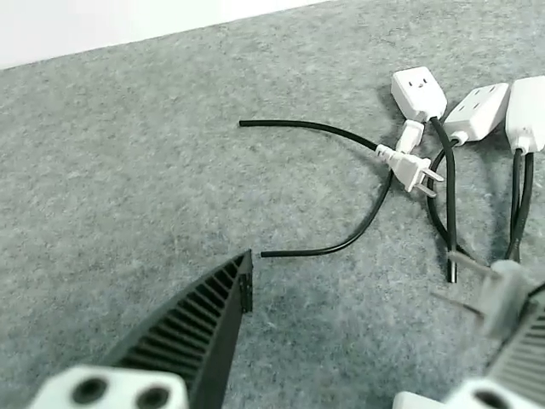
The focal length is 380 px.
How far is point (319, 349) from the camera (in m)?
0.212
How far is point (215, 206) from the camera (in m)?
0.270
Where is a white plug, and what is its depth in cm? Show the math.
Pixel: (479, 112)
Opposite edges: (453, 139), (508, 84)
Apparent span = sqrt((508 - 453)^2 + (139 - 84)^2) = 78 px
Physical span: about 5.1 cm
Depth = focal length * physical span / apparent span = 380 * 5.1 / 78 = 24.8 cm
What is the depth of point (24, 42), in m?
0.414
